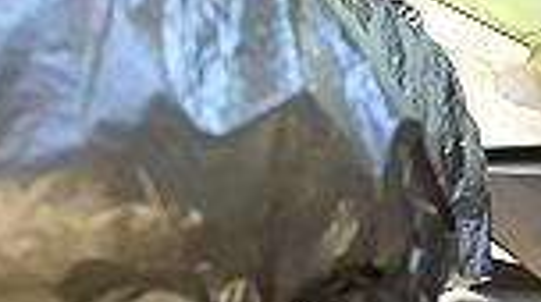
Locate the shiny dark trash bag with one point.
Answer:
(272, 168)

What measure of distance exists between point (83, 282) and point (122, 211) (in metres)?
0.02

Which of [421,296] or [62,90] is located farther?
[421,296]

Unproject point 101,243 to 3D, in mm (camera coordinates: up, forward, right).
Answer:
(-21, 73, -38)

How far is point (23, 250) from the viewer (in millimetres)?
71

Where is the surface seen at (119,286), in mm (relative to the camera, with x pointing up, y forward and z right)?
(-32, 78, -36)

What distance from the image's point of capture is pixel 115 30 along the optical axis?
0.07 metres

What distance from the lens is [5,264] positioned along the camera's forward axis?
0.07 metres

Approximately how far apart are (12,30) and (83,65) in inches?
0.57

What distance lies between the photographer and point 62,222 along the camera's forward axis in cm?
6.8

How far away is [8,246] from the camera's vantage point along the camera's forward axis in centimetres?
6.9

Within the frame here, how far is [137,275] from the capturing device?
78mm

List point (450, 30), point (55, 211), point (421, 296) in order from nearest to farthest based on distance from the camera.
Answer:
point (55, 211)
point (421, 296)
point (450, 30)

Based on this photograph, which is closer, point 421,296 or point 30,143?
point 30,143

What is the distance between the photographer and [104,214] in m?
0.07

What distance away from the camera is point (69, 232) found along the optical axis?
0.07m

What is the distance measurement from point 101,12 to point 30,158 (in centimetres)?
3.6
